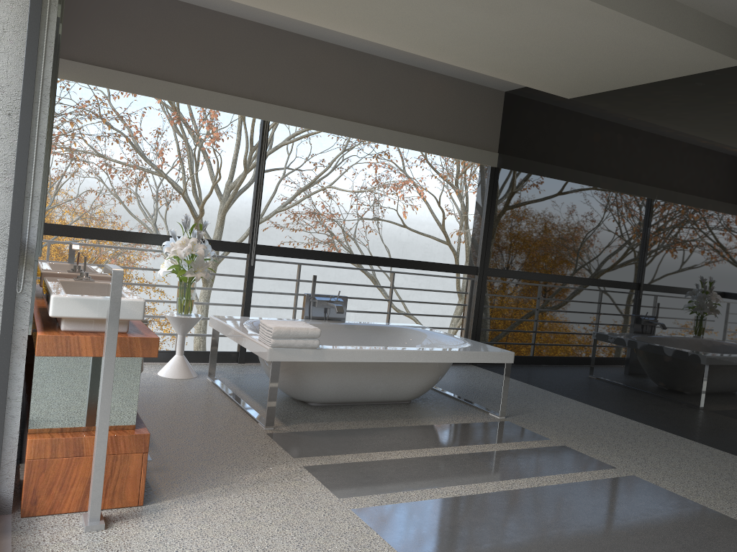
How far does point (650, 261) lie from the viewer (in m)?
5.17

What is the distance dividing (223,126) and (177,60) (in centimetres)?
195

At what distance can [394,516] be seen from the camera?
2.82 metres

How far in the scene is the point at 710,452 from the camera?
4.47 m

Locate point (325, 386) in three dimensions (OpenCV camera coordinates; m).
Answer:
(-0.29, 0.80, 4.38)

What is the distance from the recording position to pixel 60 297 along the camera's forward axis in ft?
8.07

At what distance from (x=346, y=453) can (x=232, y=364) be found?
235 cm

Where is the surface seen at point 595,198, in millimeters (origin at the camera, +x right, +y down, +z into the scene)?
(2033, -636, 5714)

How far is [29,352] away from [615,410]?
4411 millimetres

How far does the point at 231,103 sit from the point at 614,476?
4.10 metres

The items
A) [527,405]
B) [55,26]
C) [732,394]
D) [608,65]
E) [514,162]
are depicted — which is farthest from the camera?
[514,162]

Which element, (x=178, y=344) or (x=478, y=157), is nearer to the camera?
(x=178, y=344)

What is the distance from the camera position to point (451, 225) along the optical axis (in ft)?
28.8

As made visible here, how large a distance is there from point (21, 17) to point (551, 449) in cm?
368

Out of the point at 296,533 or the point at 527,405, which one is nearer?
the point at 296,533

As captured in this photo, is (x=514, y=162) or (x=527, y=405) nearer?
(x=527, y=405)

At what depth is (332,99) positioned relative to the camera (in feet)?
19.5

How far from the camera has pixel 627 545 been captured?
9.14 feet

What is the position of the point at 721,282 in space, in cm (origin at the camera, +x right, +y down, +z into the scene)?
(257, 9, 464)

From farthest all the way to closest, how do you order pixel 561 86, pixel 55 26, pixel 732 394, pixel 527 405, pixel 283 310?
pixel 283 310
pixel 561 86
pixel 527 405
pixel 732 394
pixel 55 26

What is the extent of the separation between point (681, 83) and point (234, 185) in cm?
1471

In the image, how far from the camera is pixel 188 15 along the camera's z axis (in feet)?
17.2

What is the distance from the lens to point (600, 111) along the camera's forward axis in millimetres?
5740
